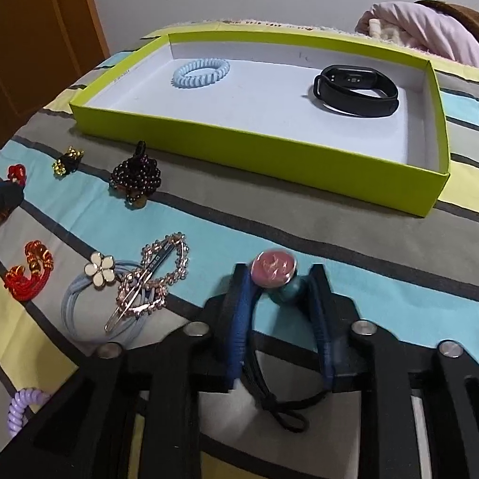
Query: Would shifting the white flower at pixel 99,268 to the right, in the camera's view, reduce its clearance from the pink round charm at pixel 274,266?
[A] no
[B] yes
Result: B
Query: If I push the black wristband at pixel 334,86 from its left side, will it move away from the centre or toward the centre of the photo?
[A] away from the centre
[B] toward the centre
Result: A
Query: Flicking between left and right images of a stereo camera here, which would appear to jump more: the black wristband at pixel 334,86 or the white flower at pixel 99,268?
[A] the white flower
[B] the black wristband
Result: A
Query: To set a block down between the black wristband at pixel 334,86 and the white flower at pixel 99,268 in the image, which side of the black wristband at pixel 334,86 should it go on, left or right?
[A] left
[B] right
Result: A
